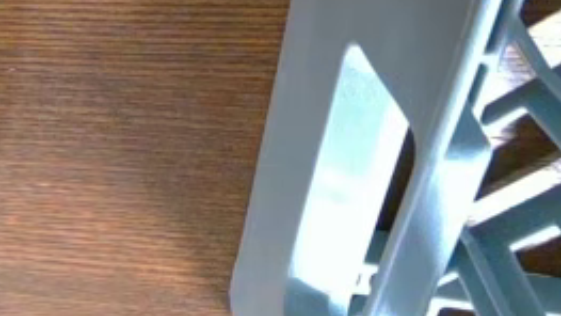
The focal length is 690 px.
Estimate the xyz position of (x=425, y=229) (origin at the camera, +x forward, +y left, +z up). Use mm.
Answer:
(101, -19, -10)

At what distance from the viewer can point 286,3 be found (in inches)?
7.40

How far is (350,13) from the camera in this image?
0.432 ft

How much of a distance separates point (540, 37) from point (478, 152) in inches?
4.57

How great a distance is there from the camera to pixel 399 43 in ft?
0.349

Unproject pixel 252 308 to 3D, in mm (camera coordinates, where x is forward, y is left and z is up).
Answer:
(193, 8, -41)

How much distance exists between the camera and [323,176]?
5.63 inches

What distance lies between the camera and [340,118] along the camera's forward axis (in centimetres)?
13.6

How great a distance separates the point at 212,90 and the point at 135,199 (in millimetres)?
45

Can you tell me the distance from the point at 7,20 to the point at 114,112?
1.61 inches

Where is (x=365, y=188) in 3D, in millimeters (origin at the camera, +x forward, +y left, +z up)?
(143, -16, -6)

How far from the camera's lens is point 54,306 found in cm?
23.7

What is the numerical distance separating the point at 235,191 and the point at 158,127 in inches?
1.26

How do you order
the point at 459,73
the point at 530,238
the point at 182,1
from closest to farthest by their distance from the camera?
the point at 459,73 → the point at 182,1 → the point at 530,238

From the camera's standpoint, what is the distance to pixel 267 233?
7.28 inches

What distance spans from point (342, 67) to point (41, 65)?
0.100 meters

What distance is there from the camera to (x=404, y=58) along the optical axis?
0.104 m

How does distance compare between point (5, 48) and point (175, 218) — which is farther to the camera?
point (175, 218)

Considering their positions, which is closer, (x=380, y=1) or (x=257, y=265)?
(x=380, y=1)

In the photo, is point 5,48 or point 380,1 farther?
point 5,48

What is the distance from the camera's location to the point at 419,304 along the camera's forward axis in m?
0.109

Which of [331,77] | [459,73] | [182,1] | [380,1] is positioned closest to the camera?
[459,73]

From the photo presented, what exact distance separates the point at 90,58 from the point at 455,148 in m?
0.126
